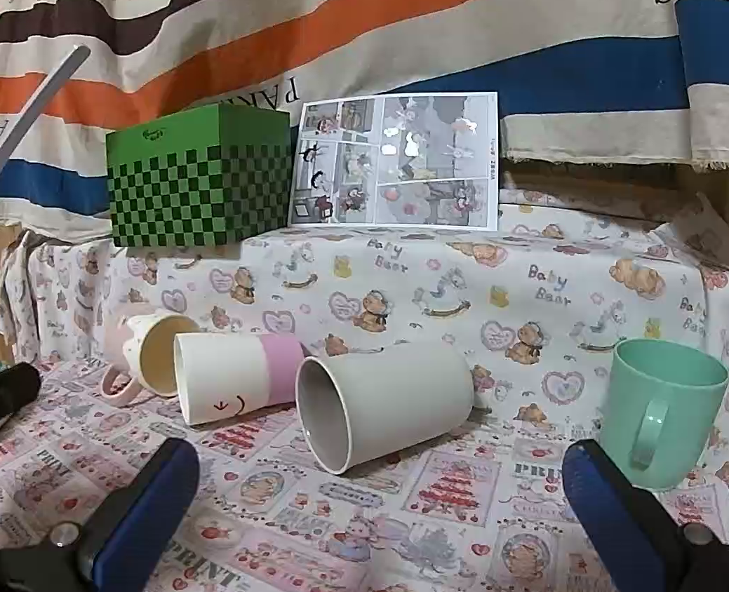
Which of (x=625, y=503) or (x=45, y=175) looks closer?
(x=625, y=503)

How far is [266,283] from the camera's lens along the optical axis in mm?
397

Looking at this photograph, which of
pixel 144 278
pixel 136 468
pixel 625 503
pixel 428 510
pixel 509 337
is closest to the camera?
pixel 625 503

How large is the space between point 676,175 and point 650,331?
210 millimetres

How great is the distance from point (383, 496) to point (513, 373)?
0.153 m

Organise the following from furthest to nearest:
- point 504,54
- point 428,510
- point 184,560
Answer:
point 504,54 > point 428,510 > point 184,560

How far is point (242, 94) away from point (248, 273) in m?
0.245

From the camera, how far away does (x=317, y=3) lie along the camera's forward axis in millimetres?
433

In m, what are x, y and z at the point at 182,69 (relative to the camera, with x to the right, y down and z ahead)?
(-0.219, -0.272, 0.430)

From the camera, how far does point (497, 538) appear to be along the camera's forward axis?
214 millimetres

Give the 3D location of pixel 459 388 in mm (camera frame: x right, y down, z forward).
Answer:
(69, 66, 302)

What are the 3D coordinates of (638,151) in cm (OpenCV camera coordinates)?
(22.3, -12.2, 28.7)

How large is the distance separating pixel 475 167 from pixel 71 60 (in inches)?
17.04

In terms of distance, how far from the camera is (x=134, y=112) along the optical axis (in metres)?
0.468

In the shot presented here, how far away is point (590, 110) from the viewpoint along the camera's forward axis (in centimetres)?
30.7

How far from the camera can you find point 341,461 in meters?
0.294

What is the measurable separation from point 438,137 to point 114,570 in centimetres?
45.1

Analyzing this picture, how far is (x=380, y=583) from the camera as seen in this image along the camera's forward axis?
187 mm

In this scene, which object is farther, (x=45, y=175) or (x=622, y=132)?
(x=45, y=175)

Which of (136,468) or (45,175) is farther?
(45,175)

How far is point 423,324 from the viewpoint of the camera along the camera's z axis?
357mm

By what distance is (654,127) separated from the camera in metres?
0.273

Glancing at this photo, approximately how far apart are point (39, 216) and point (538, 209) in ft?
2.178
